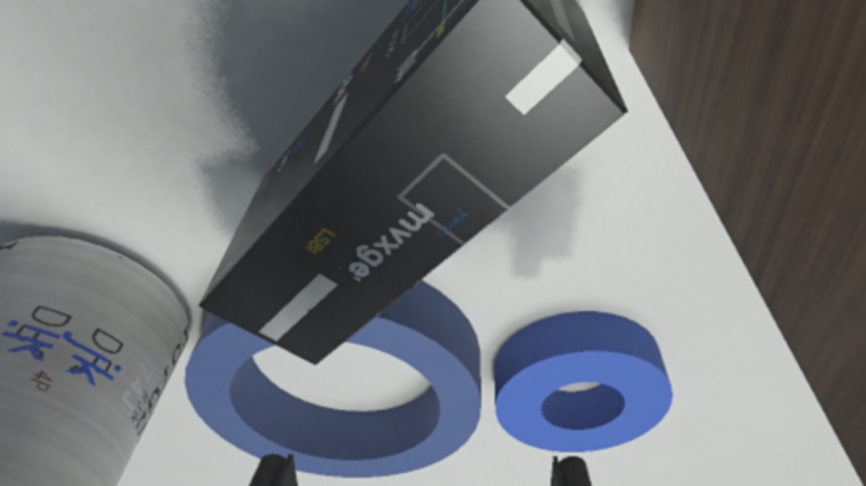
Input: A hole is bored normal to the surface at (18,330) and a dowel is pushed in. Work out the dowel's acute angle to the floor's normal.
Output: roughly 90°
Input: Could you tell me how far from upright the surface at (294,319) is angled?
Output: roughly 90°
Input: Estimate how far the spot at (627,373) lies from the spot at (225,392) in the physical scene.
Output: roughly 14 centimeters
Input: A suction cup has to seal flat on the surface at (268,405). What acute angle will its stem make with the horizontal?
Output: roughly 0°
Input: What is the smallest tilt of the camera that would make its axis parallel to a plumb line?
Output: roughly 39°
